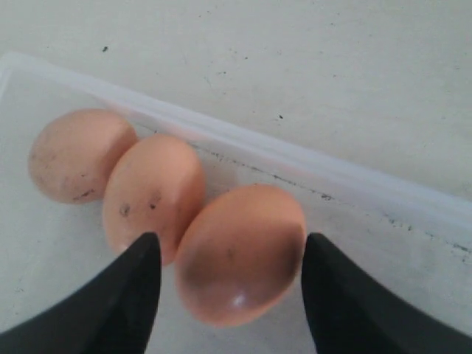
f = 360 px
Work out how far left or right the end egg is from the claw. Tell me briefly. Estimate: 0.2 cm to the right.
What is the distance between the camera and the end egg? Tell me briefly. 11.4 cm from the camera.
